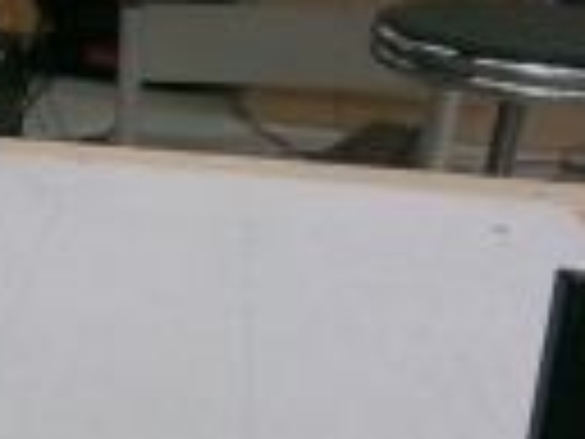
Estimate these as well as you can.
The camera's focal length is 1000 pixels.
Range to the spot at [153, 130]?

approximately 255.3 centimetres

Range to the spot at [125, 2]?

approximately 179.9 centimetres

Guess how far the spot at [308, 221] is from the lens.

approximately 39.2 centimetres

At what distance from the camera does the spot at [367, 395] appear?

approximately 28.4 centimetres

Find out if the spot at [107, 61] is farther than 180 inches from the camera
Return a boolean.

false

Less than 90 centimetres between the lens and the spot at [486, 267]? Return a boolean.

true

